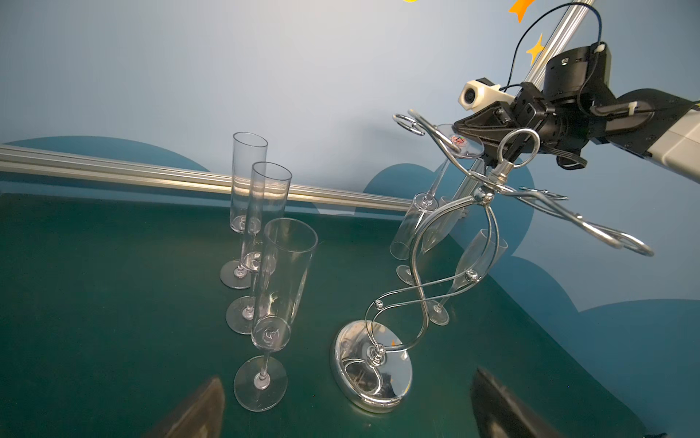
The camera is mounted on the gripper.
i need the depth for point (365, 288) 55.1 cm
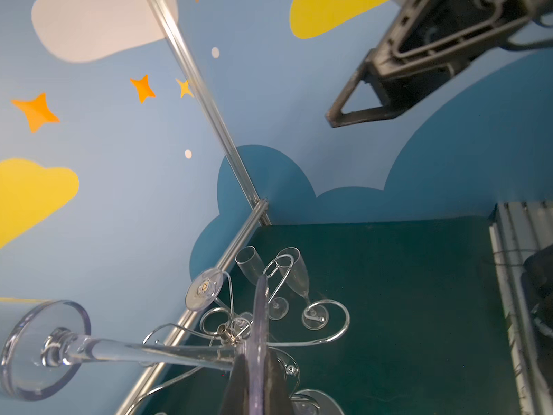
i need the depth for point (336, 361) 48.7 cm
